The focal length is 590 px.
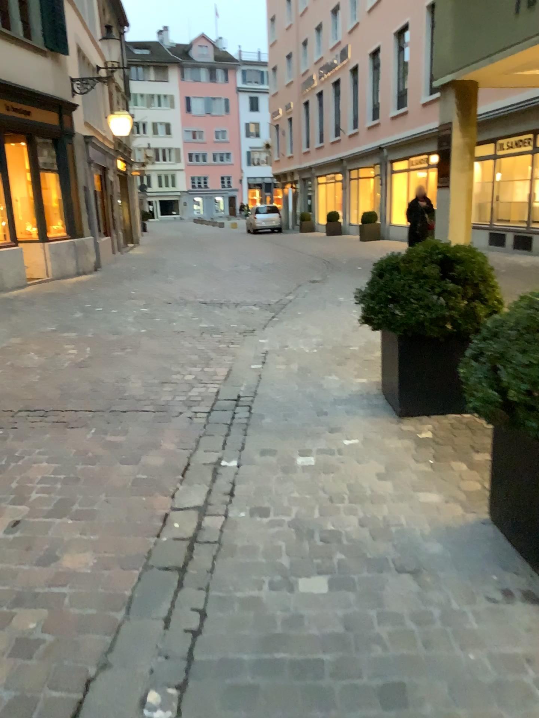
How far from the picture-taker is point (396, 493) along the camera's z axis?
2.63 meters

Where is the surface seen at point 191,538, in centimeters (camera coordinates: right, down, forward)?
(-31, 75, 236)

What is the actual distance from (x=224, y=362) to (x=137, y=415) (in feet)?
4.32

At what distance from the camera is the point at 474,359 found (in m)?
2.12

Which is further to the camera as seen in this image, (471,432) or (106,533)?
(471,432)

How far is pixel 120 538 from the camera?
2.36 m

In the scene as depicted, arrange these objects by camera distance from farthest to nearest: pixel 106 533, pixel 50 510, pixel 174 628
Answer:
pixel 50 510 → pixel 106 533 → pixel 174 628

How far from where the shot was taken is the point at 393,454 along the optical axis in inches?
120

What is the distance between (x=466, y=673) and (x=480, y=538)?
27.9 inches

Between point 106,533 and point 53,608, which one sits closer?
point 53,608

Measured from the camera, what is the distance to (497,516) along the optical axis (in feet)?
7.17

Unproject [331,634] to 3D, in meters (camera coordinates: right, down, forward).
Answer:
(0.19, 0.85, 1.79)

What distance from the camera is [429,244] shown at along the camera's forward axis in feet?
11.9

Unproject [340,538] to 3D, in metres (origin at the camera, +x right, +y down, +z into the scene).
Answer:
(0.28, 0.73, 2.31)

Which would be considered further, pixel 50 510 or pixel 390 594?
pixel 50 510

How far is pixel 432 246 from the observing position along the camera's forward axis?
3611mm

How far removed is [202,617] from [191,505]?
0.75m

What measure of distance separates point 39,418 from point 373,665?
271 cm

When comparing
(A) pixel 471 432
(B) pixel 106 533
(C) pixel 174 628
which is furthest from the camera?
(A) pixel 471 432

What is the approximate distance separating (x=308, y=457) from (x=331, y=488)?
1.19 feet

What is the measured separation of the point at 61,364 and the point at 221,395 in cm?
165

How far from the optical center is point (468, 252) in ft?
11.6

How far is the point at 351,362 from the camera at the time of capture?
4.78 metres
